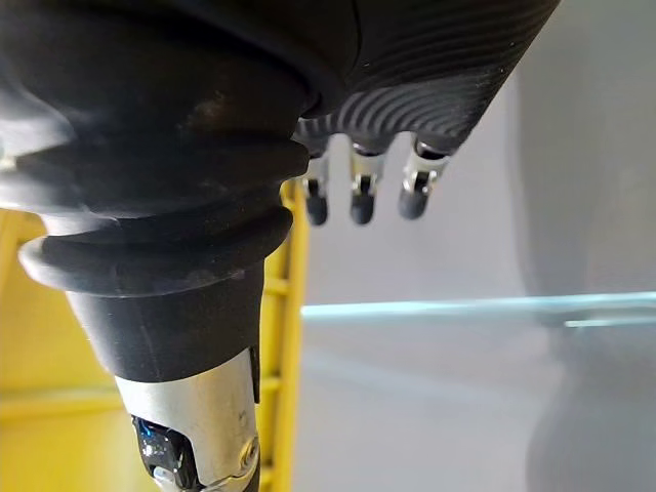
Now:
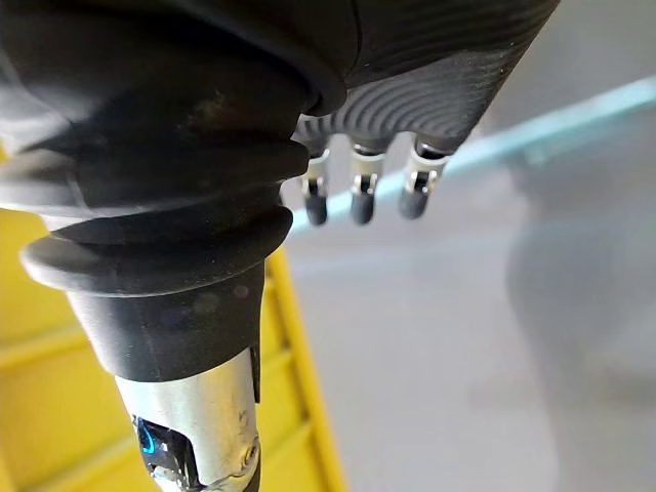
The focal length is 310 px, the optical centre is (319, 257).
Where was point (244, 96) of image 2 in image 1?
on the gripper
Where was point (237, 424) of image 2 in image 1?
on the gripper
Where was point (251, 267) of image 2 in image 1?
on the gripper
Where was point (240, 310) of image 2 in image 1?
on the gripper
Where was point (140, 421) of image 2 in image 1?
on the gripper
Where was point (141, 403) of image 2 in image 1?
on the gripper
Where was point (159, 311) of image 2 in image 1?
on the gripper
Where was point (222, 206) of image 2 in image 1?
on the gripper
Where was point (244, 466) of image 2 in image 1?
on the gripper
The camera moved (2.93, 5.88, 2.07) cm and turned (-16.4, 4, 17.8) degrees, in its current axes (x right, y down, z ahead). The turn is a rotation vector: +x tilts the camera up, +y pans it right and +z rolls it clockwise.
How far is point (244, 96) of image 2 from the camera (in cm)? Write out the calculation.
In image 1: it moves with the camera, so can't triangulate
Estimated depth: about 5.6 cm
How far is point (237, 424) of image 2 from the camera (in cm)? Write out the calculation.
In image 1: it moves with the camera, so can't triangulate
Estimated depth: about 8.1 cm
